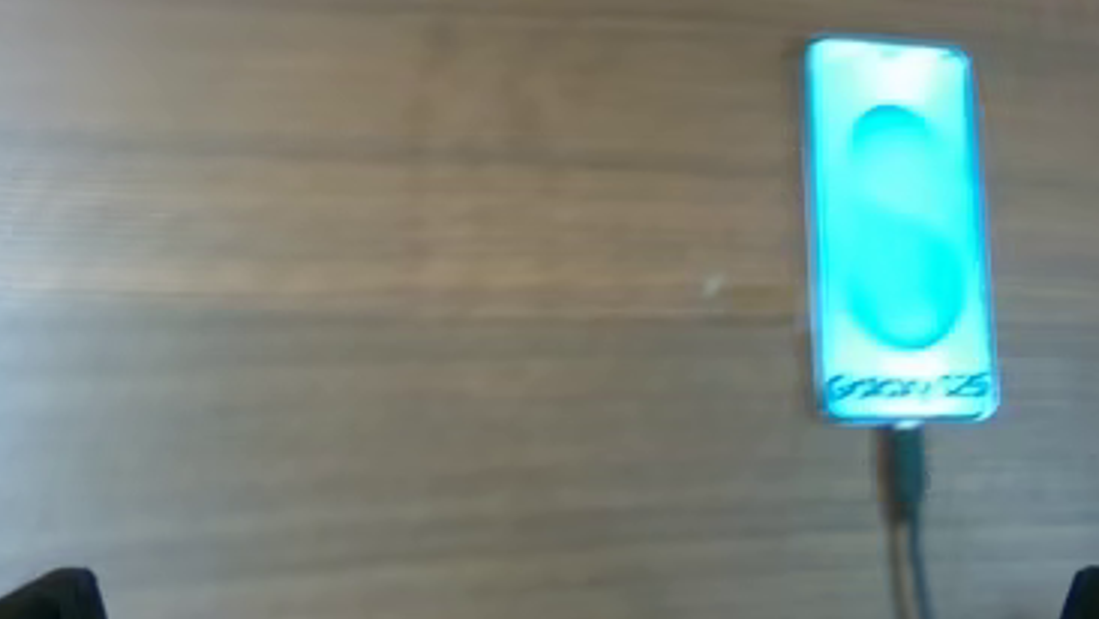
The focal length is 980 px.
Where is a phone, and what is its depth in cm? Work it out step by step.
Position in the image: (899, 217)
Edges: (889, 40), (908, 421)
Size in pixels = sqrt((908 - 889)^2 + (421 - 40)^2) = 381 px
Real size ≈ 14.7 cm
Depth = focal length * real size / size in pixels = 980 * 14.7 / 381 = 37.8 cm
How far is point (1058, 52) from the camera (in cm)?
41.0
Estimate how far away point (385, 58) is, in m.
0.339
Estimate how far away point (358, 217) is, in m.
0.328
